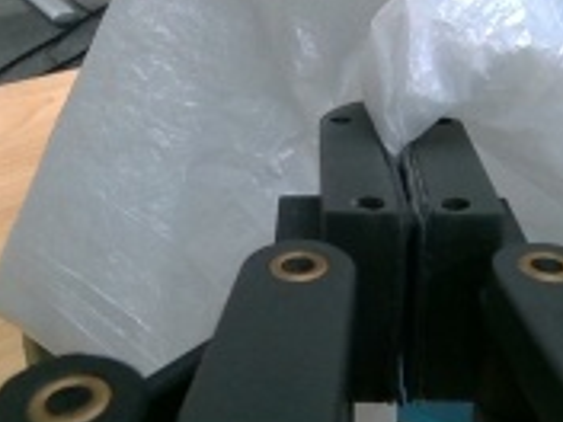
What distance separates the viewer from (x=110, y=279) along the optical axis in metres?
0.165

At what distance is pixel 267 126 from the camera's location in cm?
15.1

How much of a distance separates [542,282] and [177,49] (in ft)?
0.364

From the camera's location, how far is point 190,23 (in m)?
0.160

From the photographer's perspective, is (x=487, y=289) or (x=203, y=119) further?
(x=203, y=119)

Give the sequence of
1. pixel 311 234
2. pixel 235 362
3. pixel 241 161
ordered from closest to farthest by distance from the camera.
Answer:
1. pixel 235 362
2. pixel 311 234
3. pixel 241 161

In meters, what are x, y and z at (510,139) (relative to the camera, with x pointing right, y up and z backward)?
(0.039, 0.012, -0.115)

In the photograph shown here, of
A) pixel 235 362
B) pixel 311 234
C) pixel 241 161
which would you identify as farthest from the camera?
pixel 241 161

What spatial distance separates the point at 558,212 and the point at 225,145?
0.240 feet

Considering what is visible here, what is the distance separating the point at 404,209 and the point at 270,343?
31 millimetres

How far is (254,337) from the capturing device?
0.218 ft

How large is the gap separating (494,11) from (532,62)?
0.43 inches

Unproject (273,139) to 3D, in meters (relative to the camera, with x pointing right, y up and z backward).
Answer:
(-0.001, 0.016, -0.151)

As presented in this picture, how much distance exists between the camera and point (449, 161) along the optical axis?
9.7 centimetres

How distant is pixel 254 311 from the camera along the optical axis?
70mm

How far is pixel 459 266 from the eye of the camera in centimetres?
8.5

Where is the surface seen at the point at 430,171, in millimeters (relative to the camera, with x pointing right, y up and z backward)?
(21, 6, -94)

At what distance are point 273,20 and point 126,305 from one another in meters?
0.073

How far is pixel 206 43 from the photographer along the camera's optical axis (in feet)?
0.518

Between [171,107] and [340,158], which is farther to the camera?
[171,107]

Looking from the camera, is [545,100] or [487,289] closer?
[487,289]

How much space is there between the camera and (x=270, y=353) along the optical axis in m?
0.064

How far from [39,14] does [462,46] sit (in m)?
1.943
